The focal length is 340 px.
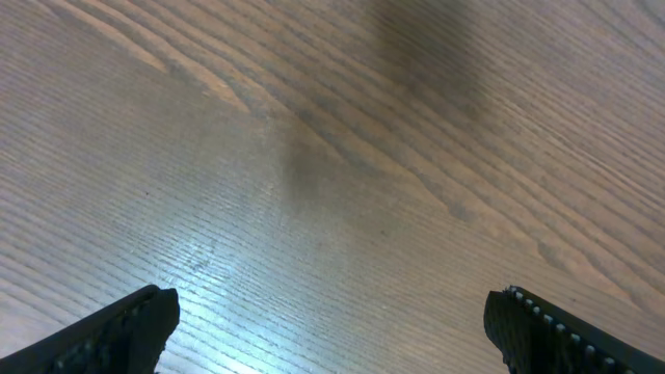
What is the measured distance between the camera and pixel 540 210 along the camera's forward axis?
0.861ft

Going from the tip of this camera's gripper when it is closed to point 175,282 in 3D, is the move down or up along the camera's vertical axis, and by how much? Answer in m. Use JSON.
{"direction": "down", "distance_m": 0.031}

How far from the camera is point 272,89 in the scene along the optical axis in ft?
0.776

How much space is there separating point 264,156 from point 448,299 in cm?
17.3

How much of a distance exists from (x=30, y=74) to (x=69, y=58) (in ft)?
0.083

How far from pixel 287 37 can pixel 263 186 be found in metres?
0.106

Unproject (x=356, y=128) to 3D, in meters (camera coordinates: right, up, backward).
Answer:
(0.016, 0.043, -0.244)

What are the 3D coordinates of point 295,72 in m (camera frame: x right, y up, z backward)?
(-0.028, 0.082, -0.238)

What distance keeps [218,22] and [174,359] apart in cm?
23.4

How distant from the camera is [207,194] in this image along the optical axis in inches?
9.11

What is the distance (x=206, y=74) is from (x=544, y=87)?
25.5 centimetres

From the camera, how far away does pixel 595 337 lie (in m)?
0.068

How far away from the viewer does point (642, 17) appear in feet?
0.894

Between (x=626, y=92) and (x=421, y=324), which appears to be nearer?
(x=421, y=324)

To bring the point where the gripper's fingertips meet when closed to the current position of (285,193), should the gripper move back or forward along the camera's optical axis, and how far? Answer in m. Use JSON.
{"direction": "forward", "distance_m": 0.143}

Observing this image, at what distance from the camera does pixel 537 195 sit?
0.262 metres

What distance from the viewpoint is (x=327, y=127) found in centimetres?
24.1

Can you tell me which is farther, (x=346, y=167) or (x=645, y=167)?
(x=645, y=167)

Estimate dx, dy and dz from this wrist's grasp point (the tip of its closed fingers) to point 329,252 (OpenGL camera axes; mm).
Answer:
(-3, -13, -147)

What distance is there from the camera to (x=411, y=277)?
0.250 metres

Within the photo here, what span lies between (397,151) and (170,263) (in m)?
0.177

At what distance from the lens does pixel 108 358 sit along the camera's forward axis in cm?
7.0

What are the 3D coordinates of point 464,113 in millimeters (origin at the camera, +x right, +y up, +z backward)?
(98, 56, -254)

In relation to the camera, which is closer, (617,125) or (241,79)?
(241,79)

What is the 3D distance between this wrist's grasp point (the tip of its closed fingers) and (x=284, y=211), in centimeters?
14.8
